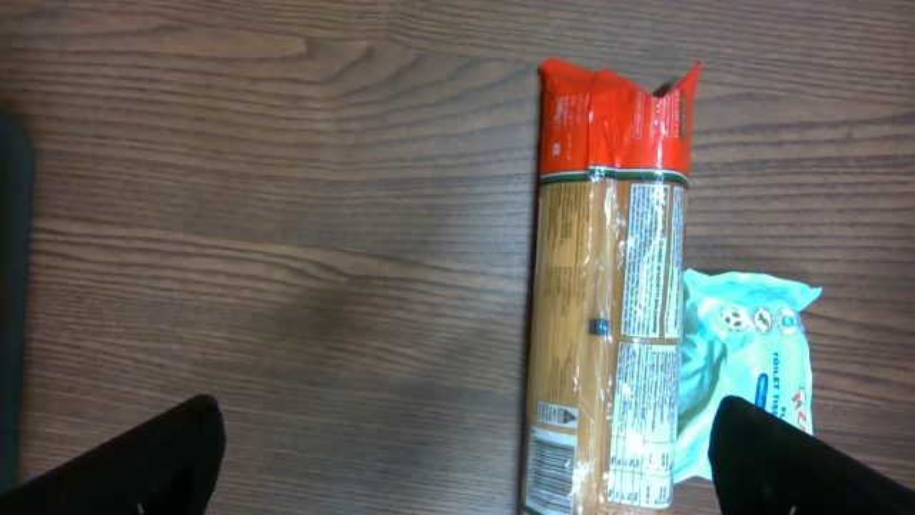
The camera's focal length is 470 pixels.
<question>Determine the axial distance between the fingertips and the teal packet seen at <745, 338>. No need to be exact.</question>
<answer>5 inches</answer>
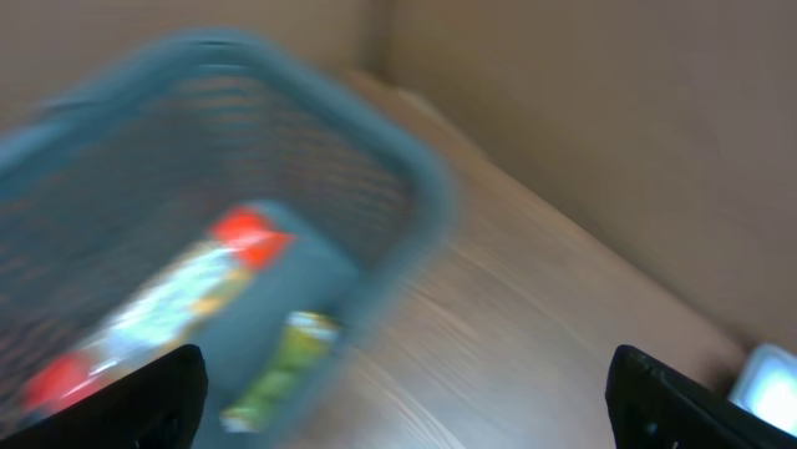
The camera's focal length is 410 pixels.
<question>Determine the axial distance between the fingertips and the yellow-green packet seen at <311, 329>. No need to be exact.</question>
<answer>11 inches</answer>
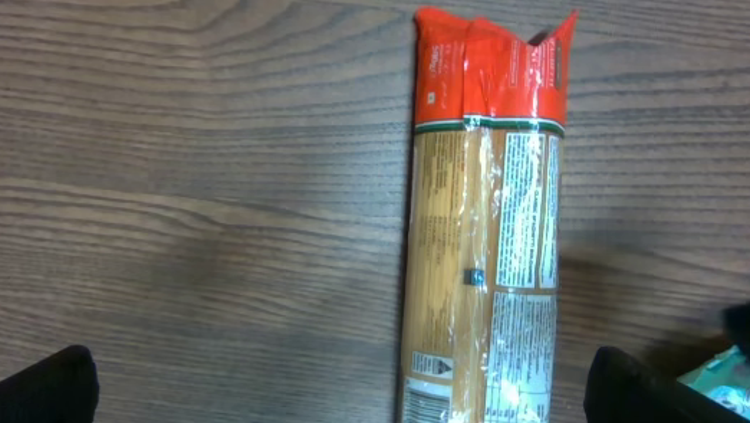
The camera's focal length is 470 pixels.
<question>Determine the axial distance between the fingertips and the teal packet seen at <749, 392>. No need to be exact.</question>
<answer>4 inches</answer>
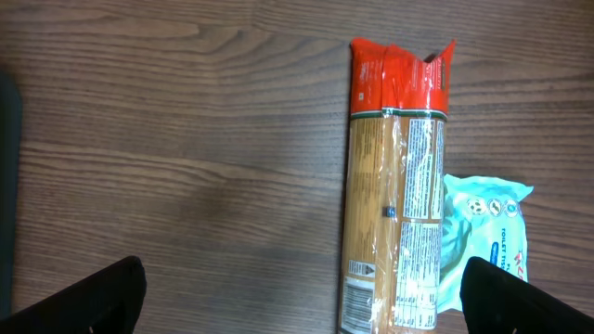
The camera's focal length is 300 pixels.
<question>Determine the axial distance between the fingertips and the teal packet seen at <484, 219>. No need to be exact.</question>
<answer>5 inches</answer>
